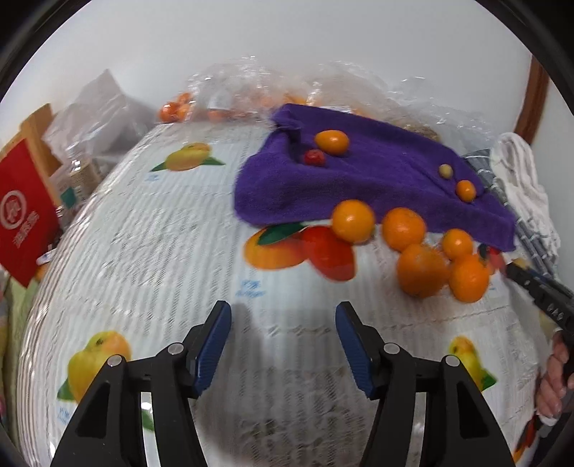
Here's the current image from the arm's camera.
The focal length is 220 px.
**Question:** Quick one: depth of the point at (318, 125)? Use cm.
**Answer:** 29.1 cm

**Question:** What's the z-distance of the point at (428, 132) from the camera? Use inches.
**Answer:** 13.0 in

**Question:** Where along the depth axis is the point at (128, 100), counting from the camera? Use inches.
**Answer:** 13.8 in

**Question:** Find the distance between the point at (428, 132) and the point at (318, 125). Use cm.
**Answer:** 25.3 cm

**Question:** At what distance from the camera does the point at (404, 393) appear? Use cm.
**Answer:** 5.0 cm

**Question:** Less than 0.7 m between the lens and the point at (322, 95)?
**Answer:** yes

